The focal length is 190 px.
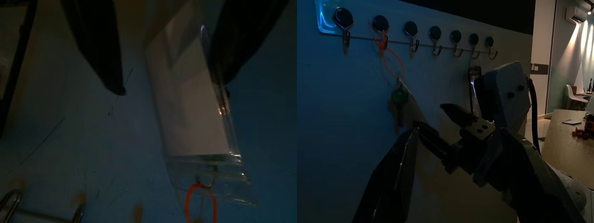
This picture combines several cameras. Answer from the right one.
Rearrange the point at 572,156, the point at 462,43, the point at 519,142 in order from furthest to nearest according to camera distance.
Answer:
the point at 572,156 → the point at 462,43 → the point at 519,142

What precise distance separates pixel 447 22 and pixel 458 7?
0.039 metres

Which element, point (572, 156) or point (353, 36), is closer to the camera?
point (353, 36)

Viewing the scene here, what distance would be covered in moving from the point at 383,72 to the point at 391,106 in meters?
0.047

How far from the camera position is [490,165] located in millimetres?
182

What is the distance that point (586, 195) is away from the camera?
7.65 inches

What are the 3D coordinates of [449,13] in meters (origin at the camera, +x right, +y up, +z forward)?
(0.004, 0.156, 0.305)

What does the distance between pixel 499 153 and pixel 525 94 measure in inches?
2.39

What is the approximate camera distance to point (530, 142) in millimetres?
90

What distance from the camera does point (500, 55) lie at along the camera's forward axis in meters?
0.390

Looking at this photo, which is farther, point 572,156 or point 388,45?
point 572,156

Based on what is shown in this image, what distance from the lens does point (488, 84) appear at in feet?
0.513

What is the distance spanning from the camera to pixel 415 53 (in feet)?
0.894

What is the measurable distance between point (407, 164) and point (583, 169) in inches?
22.83

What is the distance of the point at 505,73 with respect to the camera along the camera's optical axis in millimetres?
161

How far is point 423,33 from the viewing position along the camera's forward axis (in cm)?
27.6

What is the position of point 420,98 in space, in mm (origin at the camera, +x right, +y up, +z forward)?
(-40, 19, 284)

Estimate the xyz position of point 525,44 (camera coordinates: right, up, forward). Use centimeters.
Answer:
(18.5, 15.6, 44.6)

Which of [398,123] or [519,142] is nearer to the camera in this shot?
[519,142]

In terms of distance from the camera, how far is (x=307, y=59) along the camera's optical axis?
19.8 cm

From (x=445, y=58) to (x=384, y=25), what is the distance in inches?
4.15

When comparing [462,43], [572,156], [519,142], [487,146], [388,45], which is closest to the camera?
[519,142]

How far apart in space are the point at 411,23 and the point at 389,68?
0.071 metres
